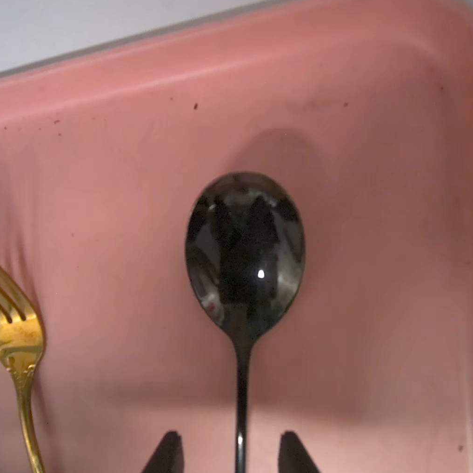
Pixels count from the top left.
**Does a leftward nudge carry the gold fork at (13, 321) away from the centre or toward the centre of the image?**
away from the centre

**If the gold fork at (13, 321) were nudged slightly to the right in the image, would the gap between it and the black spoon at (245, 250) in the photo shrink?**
yes

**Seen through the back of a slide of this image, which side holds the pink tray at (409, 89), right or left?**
left

